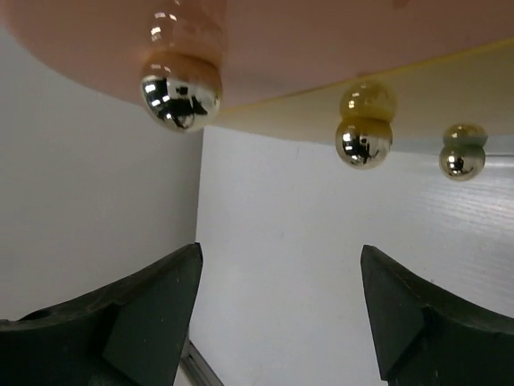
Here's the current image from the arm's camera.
How much jaw opening does the shiny knob @ [181, 86] require? (in inches) Answer in JSON.
Answer:
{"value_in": 0.8}
Please report the distance between the lens and the shiny knob @ [181, 86]. (in inches) Answer in JSON.
Answer:
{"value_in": 3.6}
